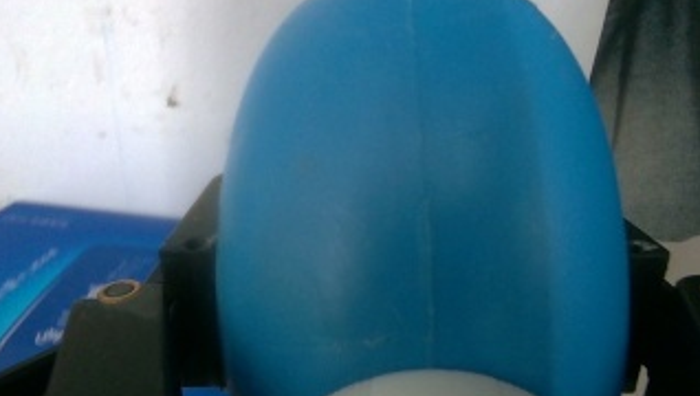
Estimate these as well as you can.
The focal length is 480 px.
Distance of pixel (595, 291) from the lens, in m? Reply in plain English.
The distance between the lens and pixel (595, 291) is 0.068 m.
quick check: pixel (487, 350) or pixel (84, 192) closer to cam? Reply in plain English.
Of the two, pixel (487, 350) and pixel (84, 192), the one nearest the camera is pixel (487, 350).
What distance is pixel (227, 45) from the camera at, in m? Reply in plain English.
Pixel (227, 45) is at a depth of 0.288 m.
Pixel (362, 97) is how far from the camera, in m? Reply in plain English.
The distance between the lens and pixel (362, 97) is 0.070 m.
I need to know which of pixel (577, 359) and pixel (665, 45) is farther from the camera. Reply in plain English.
Of the two, pixel (577, 359) and pixel (665, 45), the farther is pixel (665, 45).
